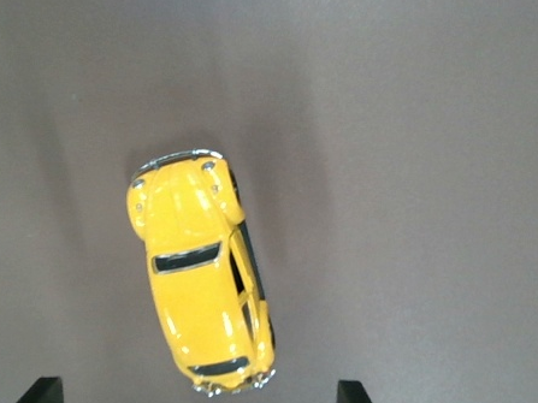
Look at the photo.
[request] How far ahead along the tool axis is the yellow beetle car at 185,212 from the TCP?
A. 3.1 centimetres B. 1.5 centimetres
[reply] A. 3.1 centimetres
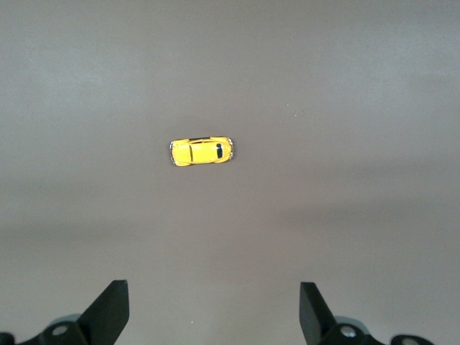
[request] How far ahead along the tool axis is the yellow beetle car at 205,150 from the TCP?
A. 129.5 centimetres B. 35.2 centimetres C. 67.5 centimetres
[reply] B. 35.2 centimetres
